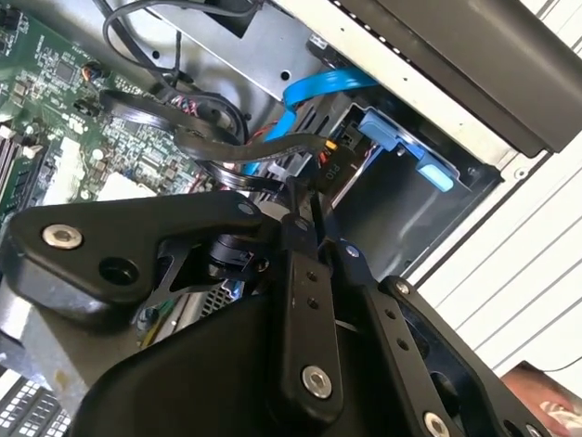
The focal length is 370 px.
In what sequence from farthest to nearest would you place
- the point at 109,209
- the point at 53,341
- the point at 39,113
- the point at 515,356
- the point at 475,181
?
the point at 515,356
the point at 39,113
the point at 475,181
the point at 109,209
the point at 53,341

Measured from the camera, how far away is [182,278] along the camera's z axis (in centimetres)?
10.3

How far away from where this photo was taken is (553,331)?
38.8 cm

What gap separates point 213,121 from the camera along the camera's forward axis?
0.29 m

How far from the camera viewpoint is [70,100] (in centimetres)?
28.3

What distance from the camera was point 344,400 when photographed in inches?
2.85

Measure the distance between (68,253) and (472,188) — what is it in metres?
0.16

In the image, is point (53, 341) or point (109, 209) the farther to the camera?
point (109, 209)

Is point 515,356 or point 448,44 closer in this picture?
point 448,44

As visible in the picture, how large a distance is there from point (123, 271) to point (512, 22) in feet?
0.48

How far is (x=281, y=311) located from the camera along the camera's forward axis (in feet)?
0.26

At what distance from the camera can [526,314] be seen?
376mm

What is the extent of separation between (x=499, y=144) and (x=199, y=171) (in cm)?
22.7

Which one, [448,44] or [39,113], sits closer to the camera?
[448,44]

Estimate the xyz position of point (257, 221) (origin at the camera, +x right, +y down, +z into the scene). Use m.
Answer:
(-0.010, 0.001, 0.114)

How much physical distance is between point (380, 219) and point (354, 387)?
16.4 centimetres

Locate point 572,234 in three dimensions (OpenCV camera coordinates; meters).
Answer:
(0.259, 0.014, 0.334)

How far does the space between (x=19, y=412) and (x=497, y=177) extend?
0.42m

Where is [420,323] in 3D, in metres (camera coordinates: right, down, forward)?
(0.037, 0.030, 0.106)

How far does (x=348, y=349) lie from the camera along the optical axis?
0.09 m

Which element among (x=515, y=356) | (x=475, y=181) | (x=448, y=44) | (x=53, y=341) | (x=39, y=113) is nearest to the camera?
(x=53, y=341)

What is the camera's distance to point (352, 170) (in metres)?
0.16

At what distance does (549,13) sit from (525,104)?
0.624ft
